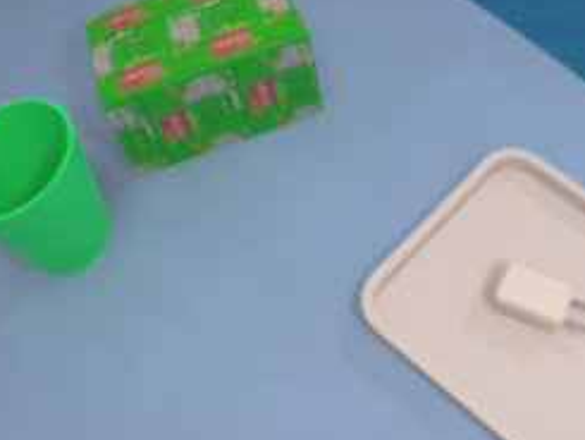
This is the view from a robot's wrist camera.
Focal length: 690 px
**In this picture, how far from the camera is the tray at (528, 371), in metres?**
approximately 0.359 m

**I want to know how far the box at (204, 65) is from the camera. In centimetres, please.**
approximately 40.5 cm

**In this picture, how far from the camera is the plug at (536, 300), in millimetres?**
approximately 357 mm

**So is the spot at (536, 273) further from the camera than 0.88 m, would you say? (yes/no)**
no

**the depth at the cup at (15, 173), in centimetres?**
approximately 42.7 cm

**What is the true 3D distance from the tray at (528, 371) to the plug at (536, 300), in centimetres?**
approximately 4.0 cm

